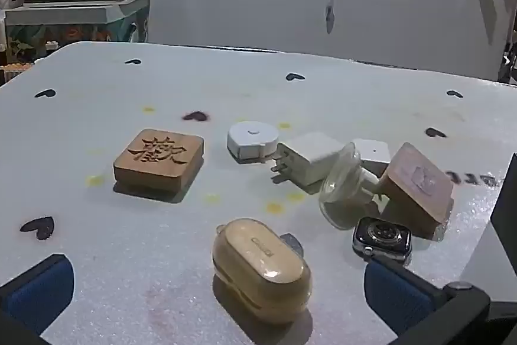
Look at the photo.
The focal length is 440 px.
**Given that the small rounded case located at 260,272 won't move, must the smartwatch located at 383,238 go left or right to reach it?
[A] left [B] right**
A

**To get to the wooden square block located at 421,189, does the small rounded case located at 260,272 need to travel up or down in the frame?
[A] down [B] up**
B

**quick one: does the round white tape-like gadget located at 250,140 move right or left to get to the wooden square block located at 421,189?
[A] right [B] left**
A

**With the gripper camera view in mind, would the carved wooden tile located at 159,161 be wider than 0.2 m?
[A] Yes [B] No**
B

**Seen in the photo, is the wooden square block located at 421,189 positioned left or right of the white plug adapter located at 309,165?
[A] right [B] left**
A

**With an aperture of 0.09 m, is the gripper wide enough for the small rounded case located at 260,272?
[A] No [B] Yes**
B

